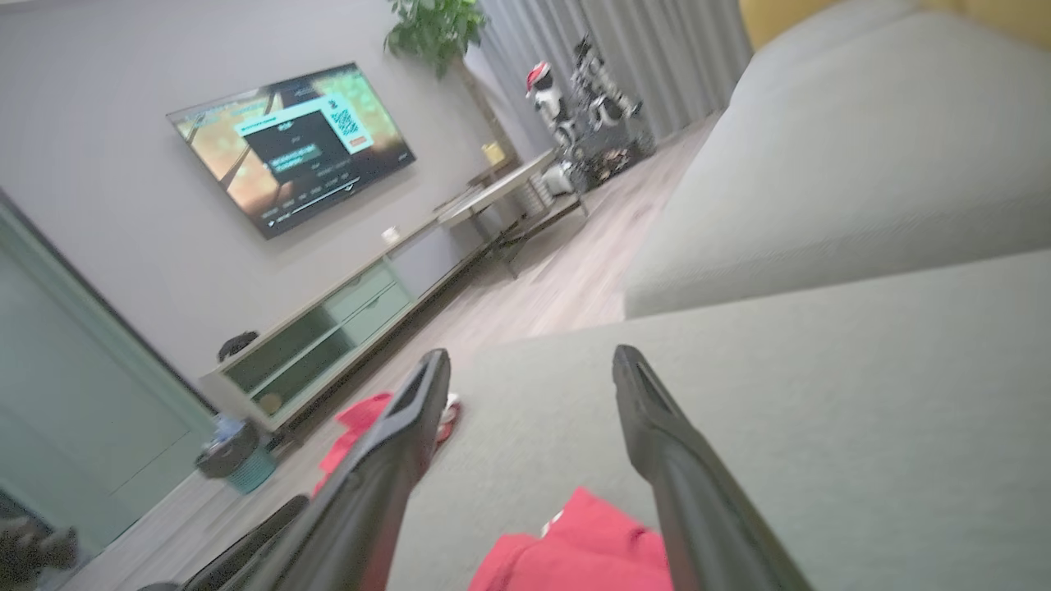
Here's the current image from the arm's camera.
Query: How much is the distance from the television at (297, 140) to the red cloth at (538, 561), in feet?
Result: 9.2 ft.
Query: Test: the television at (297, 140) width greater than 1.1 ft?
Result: Yes.
